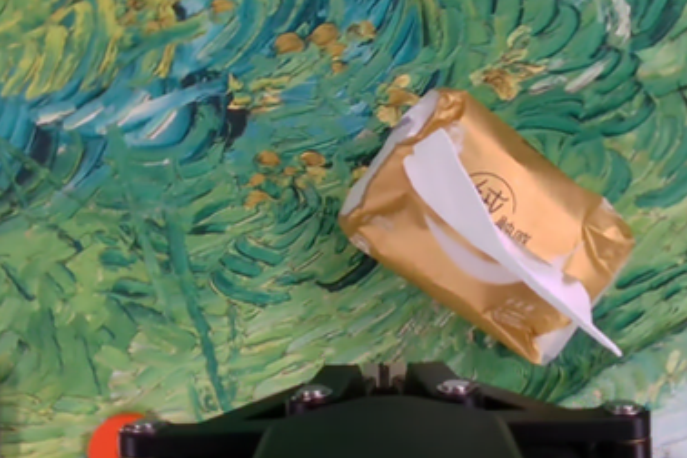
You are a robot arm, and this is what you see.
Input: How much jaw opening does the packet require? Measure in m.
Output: approx. 0.089m
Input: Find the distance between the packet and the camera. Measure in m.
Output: approx. 0.360m
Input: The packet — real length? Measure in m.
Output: approx. 0.128m
